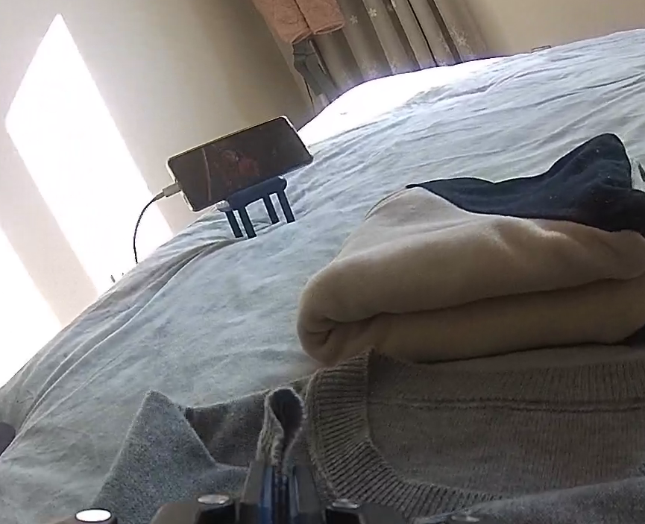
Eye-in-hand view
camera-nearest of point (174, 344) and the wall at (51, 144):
point (174, 344)
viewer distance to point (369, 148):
31.7 inches
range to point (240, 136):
26.7 inches
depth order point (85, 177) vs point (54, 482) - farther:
point (85, 177)
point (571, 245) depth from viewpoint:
8.5 inches
